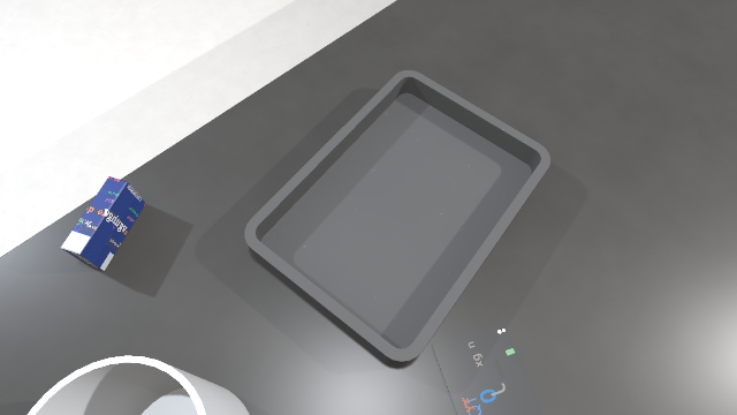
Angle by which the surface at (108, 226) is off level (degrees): 90
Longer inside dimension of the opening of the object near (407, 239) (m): 0.19
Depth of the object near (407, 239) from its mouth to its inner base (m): 0.02
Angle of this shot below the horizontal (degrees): 63
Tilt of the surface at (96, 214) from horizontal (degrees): 1
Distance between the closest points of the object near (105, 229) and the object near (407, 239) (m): 0.09
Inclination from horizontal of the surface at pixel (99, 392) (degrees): 90
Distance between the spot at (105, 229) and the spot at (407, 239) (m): 0.22
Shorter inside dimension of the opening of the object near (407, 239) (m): 0.13
